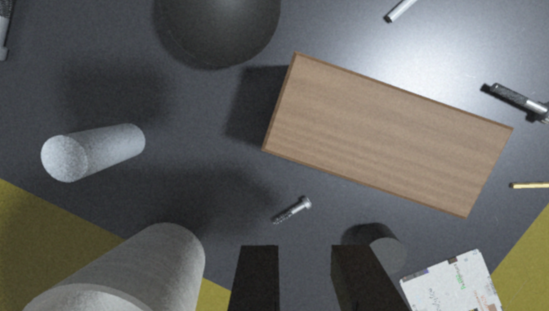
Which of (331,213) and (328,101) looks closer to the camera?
(328,101)

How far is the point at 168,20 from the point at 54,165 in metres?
0.081

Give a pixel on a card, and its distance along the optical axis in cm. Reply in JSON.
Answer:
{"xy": [457, 295], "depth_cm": 20.6}

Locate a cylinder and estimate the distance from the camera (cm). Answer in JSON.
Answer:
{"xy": [91, 150], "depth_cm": 13.8}

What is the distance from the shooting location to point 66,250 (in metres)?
0.210

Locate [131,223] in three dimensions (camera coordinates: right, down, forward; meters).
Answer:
(-0.096, 0.045, 0.203)

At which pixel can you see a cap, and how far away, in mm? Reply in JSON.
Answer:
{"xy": [383, 245], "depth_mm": 178}

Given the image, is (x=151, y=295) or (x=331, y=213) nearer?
(x=151, y=295)

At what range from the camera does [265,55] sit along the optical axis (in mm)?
181

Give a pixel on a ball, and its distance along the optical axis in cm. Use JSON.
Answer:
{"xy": [220, 13], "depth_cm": 12.7}

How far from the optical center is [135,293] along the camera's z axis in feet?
0.397

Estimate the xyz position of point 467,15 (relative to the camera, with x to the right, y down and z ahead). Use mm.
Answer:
(105, -75, 175)

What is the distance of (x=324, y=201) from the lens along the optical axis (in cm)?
19.7

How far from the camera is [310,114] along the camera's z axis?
0.126 metres

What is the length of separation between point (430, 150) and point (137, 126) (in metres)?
0.162

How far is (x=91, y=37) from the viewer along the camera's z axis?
182 mm

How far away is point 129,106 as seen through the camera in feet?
0.620

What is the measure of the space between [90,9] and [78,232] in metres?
0.141

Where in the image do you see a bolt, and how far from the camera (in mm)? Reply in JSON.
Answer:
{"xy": [293, 210], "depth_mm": 193}

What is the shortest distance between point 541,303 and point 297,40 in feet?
0.769

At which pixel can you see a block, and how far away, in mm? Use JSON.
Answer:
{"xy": [383, 136], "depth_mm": 127}

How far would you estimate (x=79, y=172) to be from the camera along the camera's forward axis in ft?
0.446
